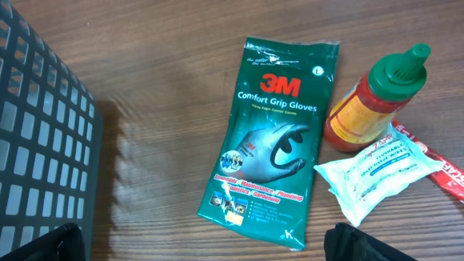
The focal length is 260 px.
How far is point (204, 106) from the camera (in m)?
0.41
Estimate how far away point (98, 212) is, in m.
0.39
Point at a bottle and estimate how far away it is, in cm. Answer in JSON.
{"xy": [363, 112], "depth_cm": 25.9}
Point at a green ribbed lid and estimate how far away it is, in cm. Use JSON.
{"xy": [397, 77], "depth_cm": 21.8}
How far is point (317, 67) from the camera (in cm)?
37.8
